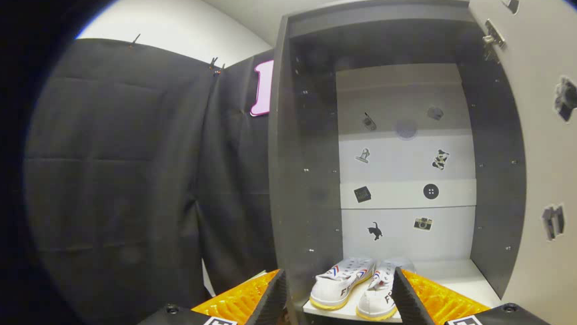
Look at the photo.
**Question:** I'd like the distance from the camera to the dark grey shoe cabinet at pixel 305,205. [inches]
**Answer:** about 14.9 inches

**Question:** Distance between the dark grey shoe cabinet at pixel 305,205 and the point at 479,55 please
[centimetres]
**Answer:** about 50.5 centimetres

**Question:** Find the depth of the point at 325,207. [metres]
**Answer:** about 0.445 metres

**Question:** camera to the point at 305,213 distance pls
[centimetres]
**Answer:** about 37.6 centimetres

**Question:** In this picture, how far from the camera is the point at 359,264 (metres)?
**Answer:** about 0.387 metres

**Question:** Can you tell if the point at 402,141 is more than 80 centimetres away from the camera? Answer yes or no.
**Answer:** no

